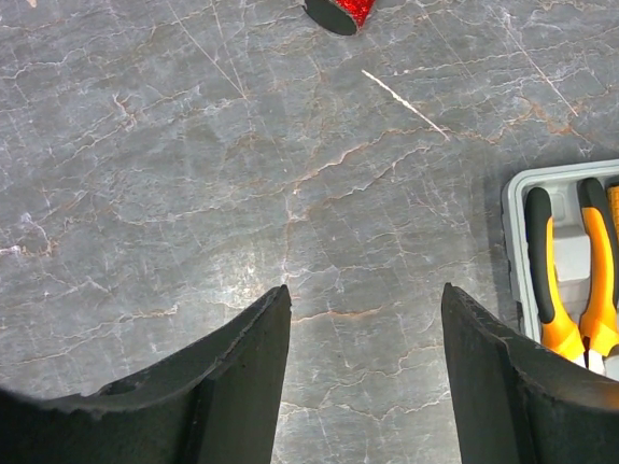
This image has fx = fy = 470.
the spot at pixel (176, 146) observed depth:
29.5 cm
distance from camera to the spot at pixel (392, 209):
28.9 cm
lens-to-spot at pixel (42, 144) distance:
29.8 cm
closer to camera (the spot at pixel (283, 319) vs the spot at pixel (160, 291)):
The spot at pixel (283, 319)
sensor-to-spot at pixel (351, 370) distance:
28.7 cm
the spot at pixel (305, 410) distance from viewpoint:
28.7 cm
